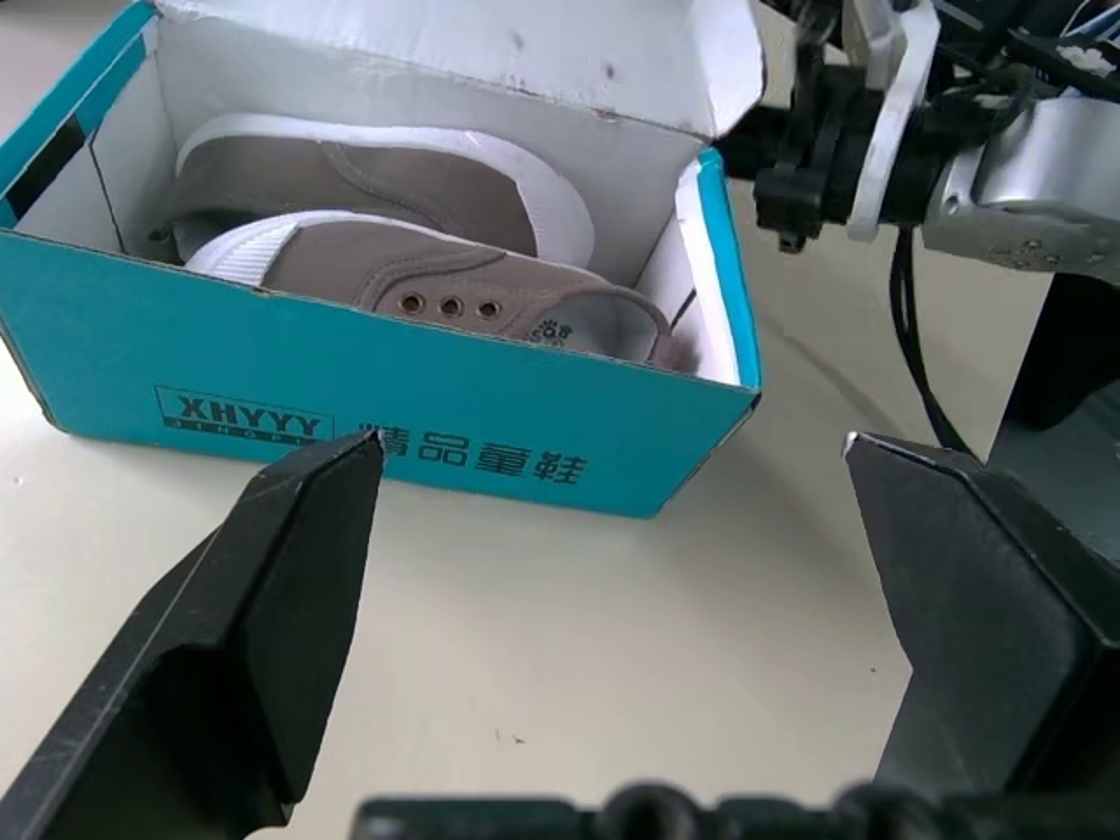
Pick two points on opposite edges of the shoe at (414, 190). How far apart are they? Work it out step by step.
Real span ≈ 13.7 cm
Edges: (176, 185), (578, 194)
Span in the image = √((578 - 176)² + (194 - 185)²) = 402 px
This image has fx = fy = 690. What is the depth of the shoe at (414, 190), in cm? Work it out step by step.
Distance from the camera = focal length · real span / span in the image = 690 · 13.7 / 402 = 23.5 cm
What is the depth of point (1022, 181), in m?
0.23
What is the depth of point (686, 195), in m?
0.25
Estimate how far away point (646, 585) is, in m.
0.23
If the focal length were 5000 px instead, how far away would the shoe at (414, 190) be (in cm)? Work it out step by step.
Distance from the camera = focal length · real span / span in the image = 5000 · 13.7 / 402 = 170.4 cm
